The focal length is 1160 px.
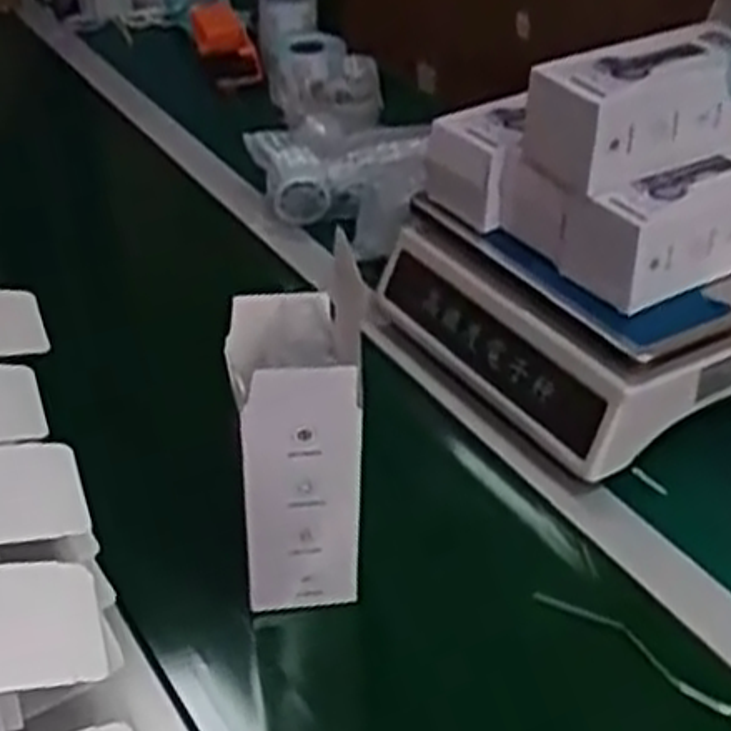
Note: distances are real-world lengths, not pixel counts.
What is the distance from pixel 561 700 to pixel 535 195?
0.445 m

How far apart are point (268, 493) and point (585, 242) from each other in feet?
0.998

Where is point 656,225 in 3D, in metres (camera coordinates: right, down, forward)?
(0.194, -0.093, 0.792)

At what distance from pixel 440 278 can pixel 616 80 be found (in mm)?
206

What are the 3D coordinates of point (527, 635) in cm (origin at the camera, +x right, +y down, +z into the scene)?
(13.8, 23.1, 99.4)

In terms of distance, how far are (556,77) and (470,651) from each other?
479 millimetres

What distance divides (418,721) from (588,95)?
55.8 cm

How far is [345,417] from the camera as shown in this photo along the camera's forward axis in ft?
2.211

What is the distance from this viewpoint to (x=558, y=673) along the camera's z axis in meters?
1.010

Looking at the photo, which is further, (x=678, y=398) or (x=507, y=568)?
(x=507, y=568)

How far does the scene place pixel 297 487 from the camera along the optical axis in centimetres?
69.9

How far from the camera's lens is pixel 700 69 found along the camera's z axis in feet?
2.699

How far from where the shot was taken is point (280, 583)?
73.9 centimetres

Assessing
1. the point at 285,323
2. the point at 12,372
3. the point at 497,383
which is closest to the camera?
the point at 12,372

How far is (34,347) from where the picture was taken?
63.4 centimetres

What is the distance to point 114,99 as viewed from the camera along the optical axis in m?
1.371

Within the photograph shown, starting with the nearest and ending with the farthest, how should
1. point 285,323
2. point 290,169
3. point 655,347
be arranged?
point 285,323 < point 655,347 < point 290,169

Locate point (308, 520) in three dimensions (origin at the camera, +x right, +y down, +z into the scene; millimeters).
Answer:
(-35, 96, 717)

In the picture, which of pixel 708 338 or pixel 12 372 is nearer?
pixel 12 372

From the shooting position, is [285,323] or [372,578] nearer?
[285,323]

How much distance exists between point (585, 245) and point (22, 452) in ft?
1.449

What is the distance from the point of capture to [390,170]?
3.692 ft

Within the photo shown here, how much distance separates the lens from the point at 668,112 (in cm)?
81.9
